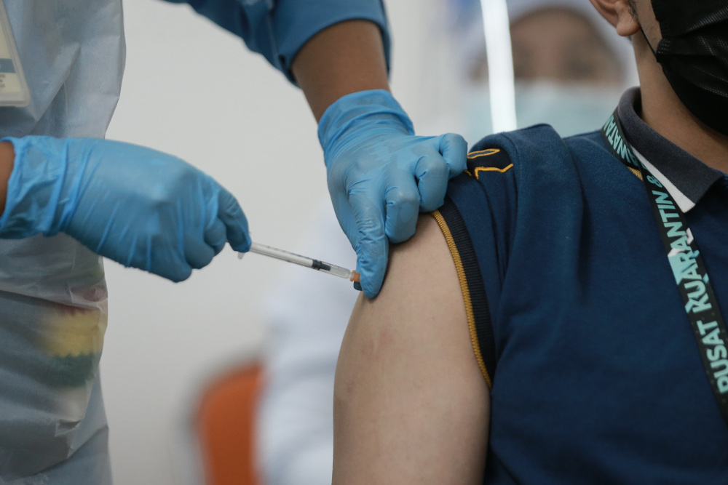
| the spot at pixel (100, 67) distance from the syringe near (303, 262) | 10.2 inches |
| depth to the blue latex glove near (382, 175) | 29.8 inches |
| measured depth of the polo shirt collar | 27.3 inches |
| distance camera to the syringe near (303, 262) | 30.7 inches |
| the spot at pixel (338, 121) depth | 34.4 inches |
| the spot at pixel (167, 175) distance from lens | 27.5 inches |
